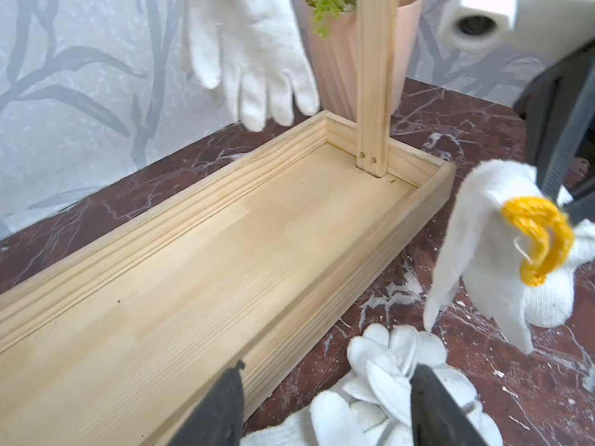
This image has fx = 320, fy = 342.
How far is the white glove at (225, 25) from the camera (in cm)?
25.3
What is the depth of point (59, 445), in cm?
25.7
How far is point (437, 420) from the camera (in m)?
0.072
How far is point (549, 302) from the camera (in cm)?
15.4
